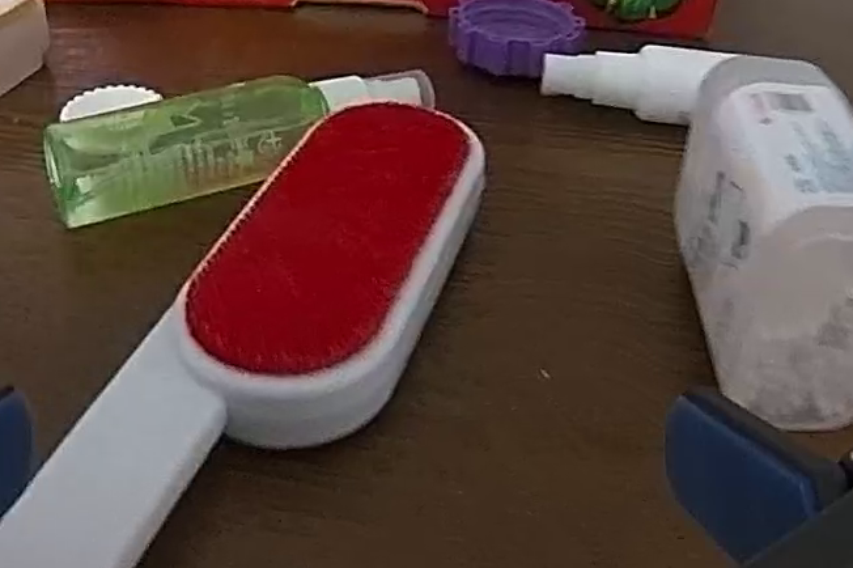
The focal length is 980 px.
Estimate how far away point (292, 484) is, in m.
0.209
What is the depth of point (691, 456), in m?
0.123
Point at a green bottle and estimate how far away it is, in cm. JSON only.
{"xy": [192, 144], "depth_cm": 29.4}
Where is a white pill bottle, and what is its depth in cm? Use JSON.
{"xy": [793, 234], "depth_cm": 19.5}
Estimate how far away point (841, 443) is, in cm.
21.5
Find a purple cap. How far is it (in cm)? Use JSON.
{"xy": [505, 30], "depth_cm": 37.5}
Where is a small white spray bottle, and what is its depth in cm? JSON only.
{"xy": [636, 77], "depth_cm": 34.6}
